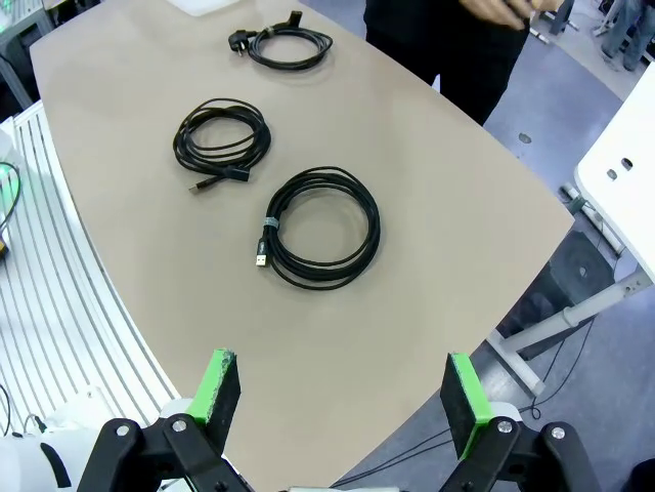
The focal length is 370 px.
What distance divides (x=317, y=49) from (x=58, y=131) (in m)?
0.509

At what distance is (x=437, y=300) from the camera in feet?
1.437

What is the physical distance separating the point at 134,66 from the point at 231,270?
49.7 cm

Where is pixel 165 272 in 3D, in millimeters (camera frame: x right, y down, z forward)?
(-203, 23, 428)

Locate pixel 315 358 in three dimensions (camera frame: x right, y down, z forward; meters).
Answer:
(-0.015, 0.116, 0.400)

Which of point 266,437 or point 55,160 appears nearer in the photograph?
point 266,437

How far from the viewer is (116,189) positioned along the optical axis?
1.552ft

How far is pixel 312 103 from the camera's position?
0.562 m

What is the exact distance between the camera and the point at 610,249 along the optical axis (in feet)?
5.067

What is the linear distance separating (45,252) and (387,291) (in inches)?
25.21

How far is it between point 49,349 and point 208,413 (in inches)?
24.42

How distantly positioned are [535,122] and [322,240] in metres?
2.053

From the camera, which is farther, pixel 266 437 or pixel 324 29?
pixel 324 29

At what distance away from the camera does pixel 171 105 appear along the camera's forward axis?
547 millimetres

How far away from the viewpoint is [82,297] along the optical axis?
1.790ft

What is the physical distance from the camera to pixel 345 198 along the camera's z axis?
49.0 centimetres

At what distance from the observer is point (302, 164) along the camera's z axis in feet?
1.665

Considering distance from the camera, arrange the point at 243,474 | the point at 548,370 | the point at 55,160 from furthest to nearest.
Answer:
the point at 548,370, the point at 55,160, the point at 243,474

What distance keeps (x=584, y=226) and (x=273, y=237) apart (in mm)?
1796

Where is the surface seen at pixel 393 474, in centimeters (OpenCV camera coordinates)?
(22.2, 76.3, 111.7)

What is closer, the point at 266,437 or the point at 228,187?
the point at 266,437

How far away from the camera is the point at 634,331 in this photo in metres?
1.368

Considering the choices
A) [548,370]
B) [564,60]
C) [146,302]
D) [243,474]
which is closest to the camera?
[243,474]
